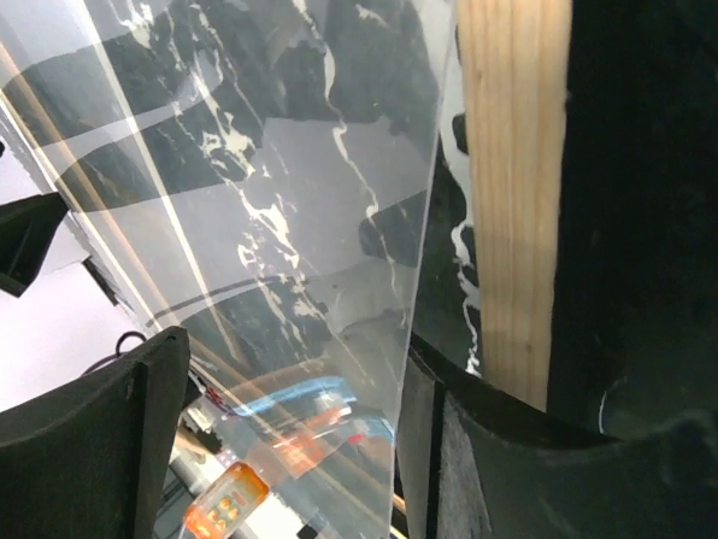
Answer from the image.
1. From the camera's point of view, which is nearer: the spot at column 276, row 124 or the spot at column 392, row 53?
the spot at column 392, row 53
2. From the camera's point of view, which is nearer: the spot at column 298, row 233 or the spot at column 498, row 473?
the spot at column 498, row 473
3. Looking at this photo, what's the depth of the spot at column 334, row 420?
around 31.8 cm
4. How far back from the lens is the spot at column 210, row 269?
around 30.0 cm
5. So how far away from us is the spot at column 231, row 310 in this picture?
around 32.7 cm
6. how far the spot at column 298, row 233 from the spot at column 498, row 473
around 13.8 cm
